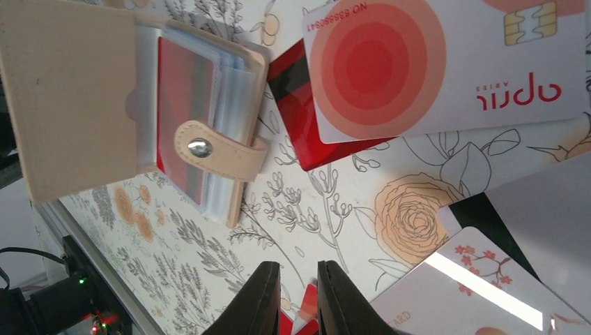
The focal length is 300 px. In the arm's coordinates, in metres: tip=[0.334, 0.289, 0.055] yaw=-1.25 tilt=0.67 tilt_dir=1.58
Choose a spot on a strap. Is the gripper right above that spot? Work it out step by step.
Strap: at (235, 160)
Where the gripper would land: (367, 226)
Offset right in the image ≈ -0.053 m
Offset up in the image ≈ 0.027 m
Image right, in the arm's axes = (cos(yaw), sin(yaw)) = (cos(-1.25), sin(-1.25)) = (0.315, -0.949)
Image up, in the arm's axes = (-sin(yaw), cos(yaw)) = (0.949, 0.315)
Move = offset right × image right + offset up × image up = -0.053 × (0.315, -0.949) + 0.027 × (0.949, 0.315) = (0.009, 0.059) m
Goal = tip + move = (0.334, 0.289) + (0.009, 0.059) = (0.343, 0.348) m
Length of the move = √(0.009² + 0.059²) = 0.060 m
Lined up (within 0.02 m)? 0.060 ≥ 0.02, so no
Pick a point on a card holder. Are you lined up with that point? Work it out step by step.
Card holder: at (79, 84)
Where the gripper would land: (367, 226)
Offset right in the image ≈ -0.131 m
Offset up in the image ≈ 0.063 m
Image right, in the arm's axes = (cos(yaw), sin(yaw)) = (cos(-1.25), sin(-1.25)) = (0.315, -0.949)
Image up, in the arm's axes = (-sin(yaw), cos(yaw)) = (0.949, 0.315)
Move = offset right × image right + offset up × image up = -0.131 × (0.315, -0.949) + 0.063 × (0.949, 0.315) = (0.019, 0.144) m
Goal = tip + move = (0.334, 0.289) + (0.019, 0.144) = (0.353, 0.433) m
Length of the move = √(0.019² + 0.144²) = 0.145 m
Lined up (within 0.02 m)? 0.145 ≥ 0.02, so no
